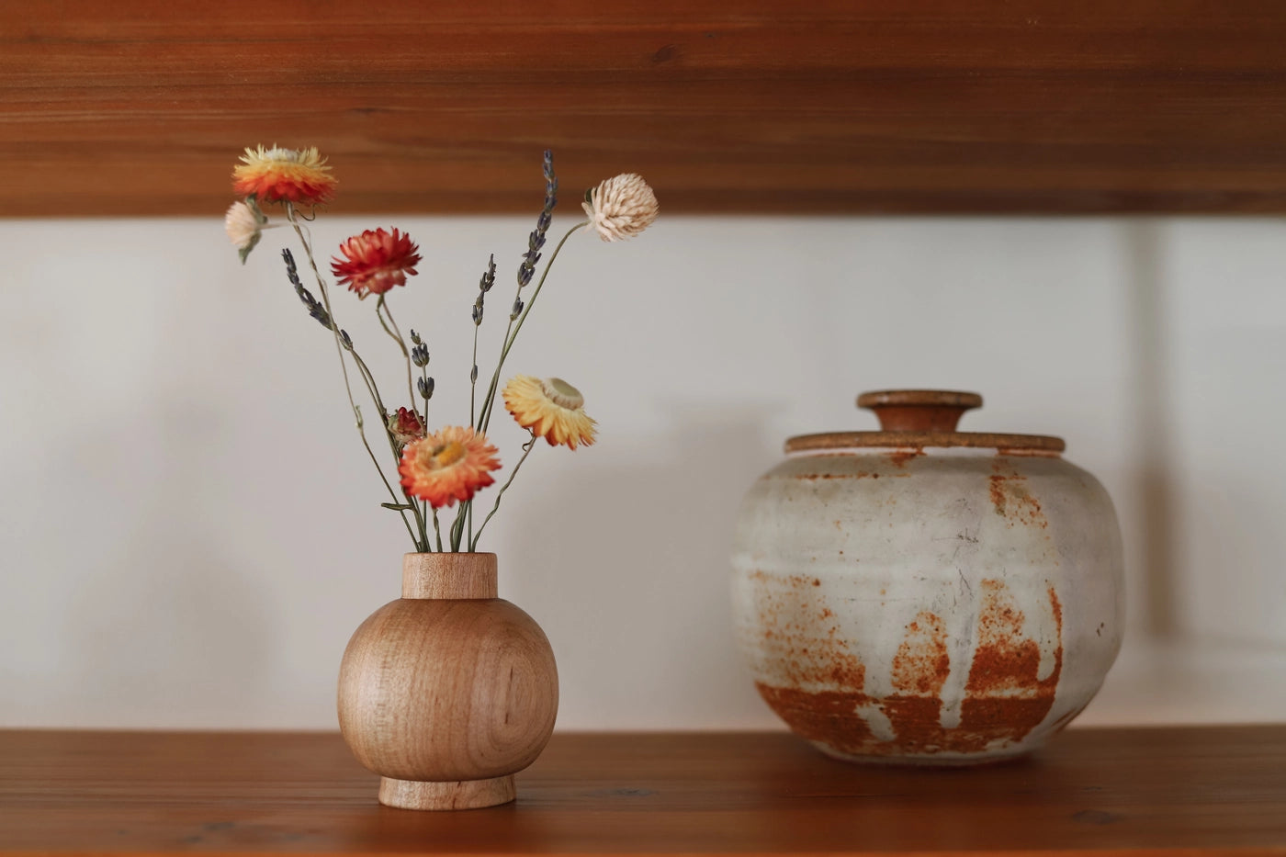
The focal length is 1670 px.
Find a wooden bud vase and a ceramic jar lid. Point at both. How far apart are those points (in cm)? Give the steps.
Wooden bud vase: pixel (447, 687), depth ≈ 65.1 cm
Ceramic jar lid: pixel (922, 426), depth ≈ 75.2 cm
Offset in the image plane ≈ 22.6 cm
Depth offset = 75.2 - 65.1 = 10.1 cm
Straight-line distance = √(offset in the image plane² + depth offset²) = √(22.6² + 10.1²) = 24.8 cm
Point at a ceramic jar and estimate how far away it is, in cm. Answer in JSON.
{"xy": [929, 587], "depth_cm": 69.7}
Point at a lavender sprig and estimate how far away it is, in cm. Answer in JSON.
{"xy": [479, 323], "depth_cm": 74.2}
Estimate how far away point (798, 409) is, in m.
0.88
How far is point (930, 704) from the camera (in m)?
0.70
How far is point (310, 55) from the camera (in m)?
0.72
